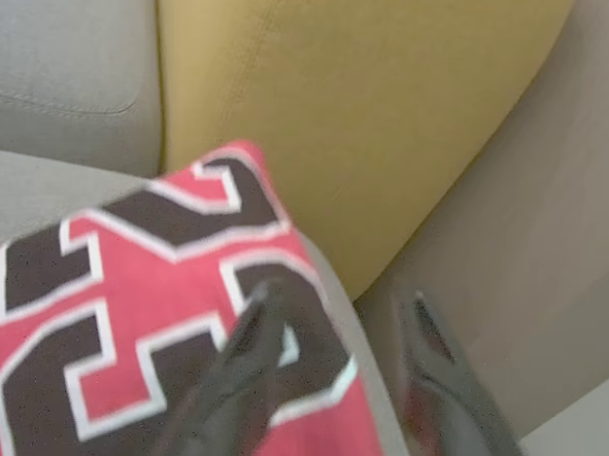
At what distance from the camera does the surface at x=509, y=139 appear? Around 0.533 meters.
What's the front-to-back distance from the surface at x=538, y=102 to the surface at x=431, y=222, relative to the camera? 0.111 meters farther.
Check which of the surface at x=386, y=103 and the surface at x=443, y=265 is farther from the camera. The surface at x=443, y=265 is deeper.
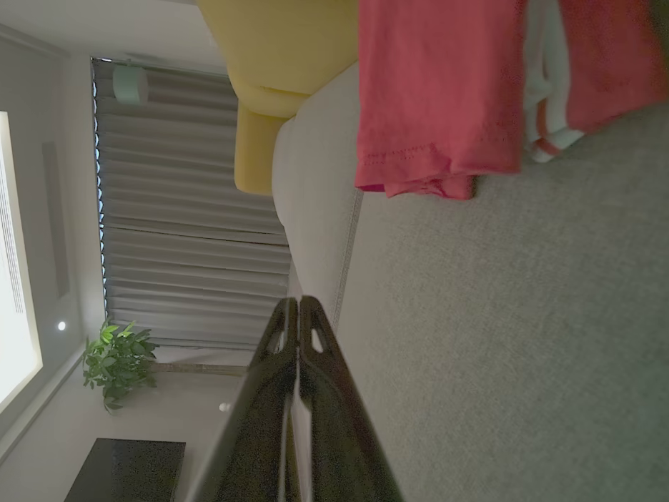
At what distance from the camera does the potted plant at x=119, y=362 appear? Around 3.011 meters.
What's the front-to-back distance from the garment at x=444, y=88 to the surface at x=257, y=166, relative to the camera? 2.617 meters farther.
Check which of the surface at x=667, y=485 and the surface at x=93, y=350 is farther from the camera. The surface at x=93, y=350 is deeper.
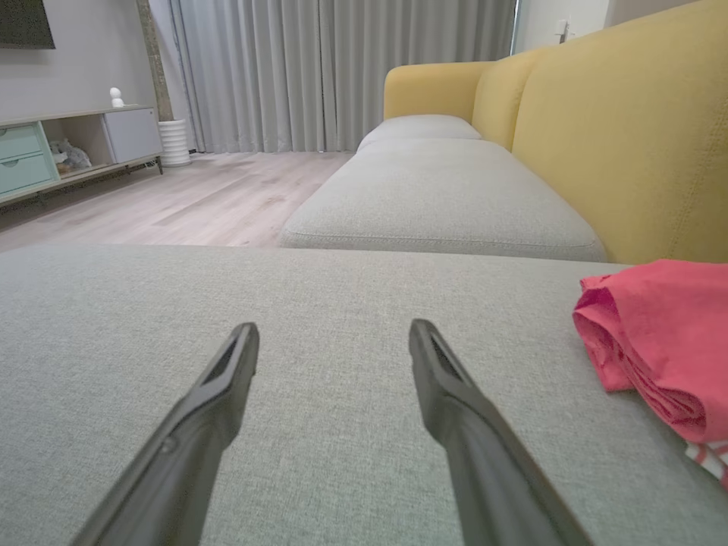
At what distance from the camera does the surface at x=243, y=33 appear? Around 3.410 meters.
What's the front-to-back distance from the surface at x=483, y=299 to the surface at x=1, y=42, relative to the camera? 1.521 meters farther.
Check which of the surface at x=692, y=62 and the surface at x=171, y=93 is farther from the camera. The surface at x=171, y=93 is deeper.
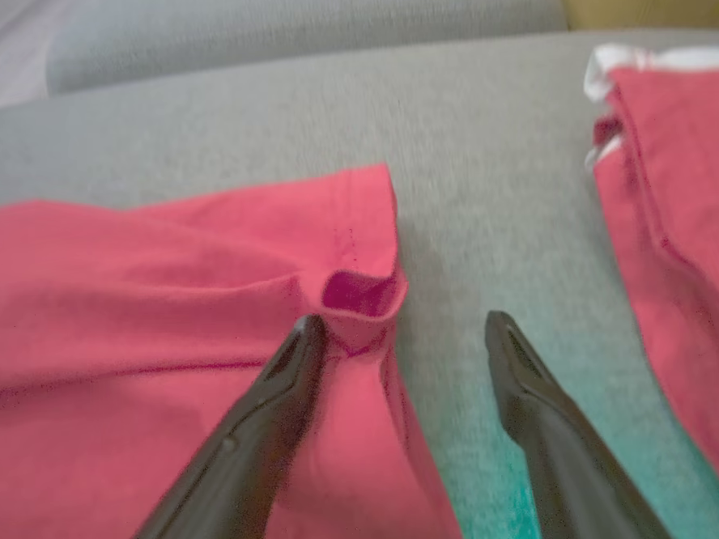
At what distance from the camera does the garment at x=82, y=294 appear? Around 0.112 meters.
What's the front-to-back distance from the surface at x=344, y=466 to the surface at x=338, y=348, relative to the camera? 0.024 meters farther.
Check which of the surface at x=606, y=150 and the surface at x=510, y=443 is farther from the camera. The surface at x=606, y=150 is deeper.
